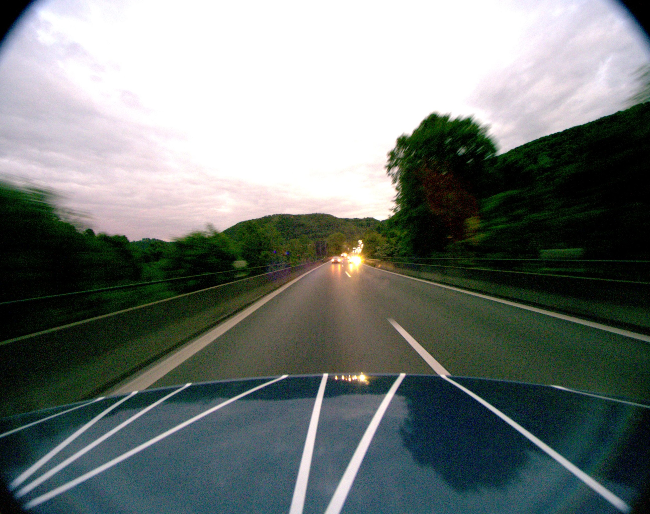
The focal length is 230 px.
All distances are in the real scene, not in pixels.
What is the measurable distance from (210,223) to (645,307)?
19.9m

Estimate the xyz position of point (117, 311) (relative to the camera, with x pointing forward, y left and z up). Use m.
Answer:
(10.57, 9.68, -2.40)

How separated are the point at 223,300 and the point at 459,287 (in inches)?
363

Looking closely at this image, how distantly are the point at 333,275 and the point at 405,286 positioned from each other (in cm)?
867

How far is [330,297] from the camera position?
911cm

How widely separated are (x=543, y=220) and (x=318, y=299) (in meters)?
11.3

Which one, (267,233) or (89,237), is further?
(267,233)

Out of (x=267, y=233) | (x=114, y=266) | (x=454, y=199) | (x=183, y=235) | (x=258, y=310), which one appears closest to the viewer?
(x=258, y=310)

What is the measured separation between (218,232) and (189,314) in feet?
47.9

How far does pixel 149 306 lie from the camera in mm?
12127

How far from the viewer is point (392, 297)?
28.8 ft

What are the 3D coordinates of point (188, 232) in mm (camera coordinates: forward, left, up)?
(17684, 10654, 2096)

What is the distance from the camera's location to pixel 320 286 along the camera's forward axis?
502 inches

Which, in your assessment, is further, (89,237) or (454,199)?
(454,199)

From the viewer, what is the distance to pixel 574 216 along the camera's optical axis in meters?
9.89

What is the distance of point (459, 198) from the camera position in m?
22.7

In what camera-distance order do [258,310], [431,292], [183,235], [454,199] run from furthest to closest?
[454,199]
[183,235]
[431,292]
[258,310]

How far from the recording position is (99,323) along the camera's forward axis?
34.7ft

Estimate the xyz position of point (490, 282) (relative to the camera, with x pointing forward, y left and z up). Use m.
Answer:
(8.02, -5.76, -0.80)

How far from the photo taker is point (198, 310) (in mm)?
5086

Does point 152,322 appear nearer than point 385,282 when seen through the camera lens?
Yes

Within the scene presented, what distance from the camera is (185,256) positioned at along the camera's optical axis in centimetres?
1681

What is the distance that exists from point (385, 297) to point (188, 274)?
13.1 meters
